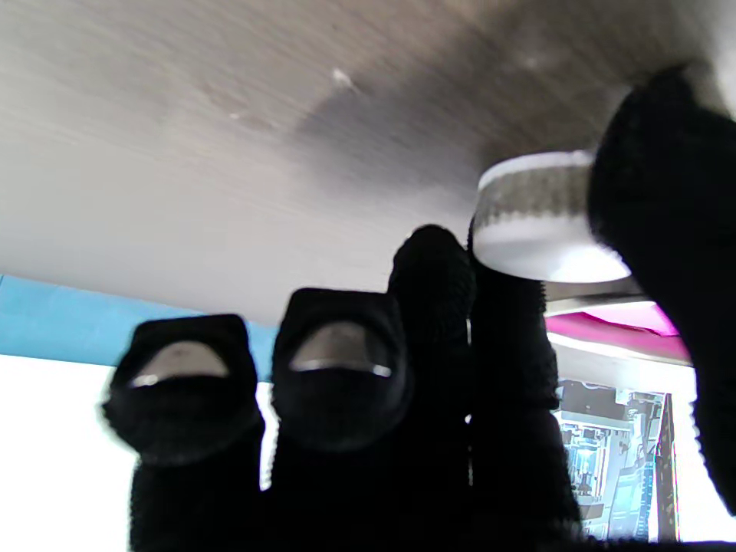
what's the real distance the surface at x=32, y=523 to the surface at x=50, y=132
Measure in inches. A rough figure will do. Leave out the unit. 18
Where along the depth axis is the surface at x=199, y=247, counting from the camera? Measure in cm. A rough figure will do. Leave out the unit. 19
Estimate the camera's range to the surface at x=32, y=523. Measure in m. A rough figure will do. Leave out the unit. 0.39
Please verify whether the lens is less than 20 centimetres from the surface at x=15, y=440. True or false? false
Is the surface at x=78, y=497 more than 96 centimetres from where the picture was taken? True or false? false
